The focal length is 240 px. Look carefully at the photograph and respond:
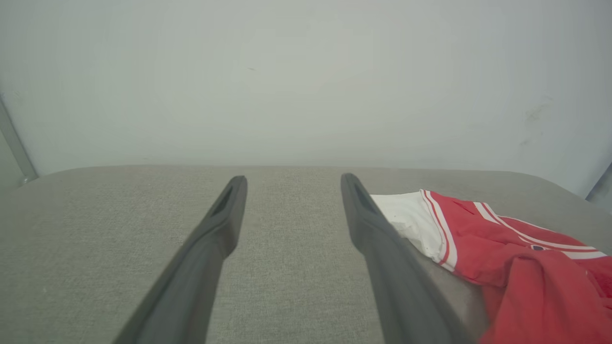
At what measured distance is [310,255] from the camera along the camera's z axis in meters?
0.269

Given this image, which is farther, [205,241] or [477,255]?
[477,255]

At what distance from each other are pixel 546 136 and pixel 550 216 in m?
0.536

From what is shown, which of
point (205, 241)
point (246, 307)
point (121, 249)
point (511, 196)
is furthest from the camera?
point (511, 196)

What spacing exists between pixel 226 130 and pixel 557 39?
899 millimetres

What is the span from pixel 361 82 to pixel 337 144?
0.542 ft

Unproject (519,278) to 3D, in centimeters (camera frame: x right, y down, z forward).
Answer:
(16.8, 8.4, 18.1)

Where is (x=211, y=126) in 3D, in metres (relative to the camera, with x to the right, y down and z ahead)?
(-0.229, -0.109, 0.569)

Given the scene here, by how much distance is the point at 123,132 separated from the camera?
55.1 cm

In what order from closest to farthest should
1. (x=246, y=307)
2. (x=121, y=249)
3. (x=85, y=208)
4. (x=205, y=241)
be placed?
1. (x=205, y=241)
2. (x=246, y=307)
3. (x=121, y=249)
4. (x=85, y=208)

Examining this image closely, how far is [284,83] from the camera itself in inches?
21.41

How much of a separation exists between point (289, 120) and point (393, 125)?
279 millimetres

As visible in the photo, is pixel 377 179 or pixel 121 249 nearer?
pixel 121 249

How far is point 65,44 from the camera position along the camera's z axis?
1.464ft

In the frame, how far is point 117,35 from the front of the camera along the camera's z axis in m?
0.453

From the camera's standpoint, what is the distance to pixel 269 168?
0.459 meters

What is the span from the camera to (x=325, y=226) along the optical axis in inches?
12.30

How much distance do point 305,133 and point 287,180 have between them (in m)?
0.231

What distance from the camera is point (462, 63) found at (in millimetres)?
578

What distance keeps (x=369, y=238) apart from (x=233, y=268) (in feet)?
0.691

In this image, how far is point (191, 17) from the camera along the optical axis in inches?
17.99

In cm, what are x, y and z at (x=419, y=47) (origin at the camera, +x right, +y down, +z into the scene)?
(26.7, -29.5, 54.5)

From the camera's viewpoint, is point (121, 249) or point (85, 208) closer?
point (121, 249)
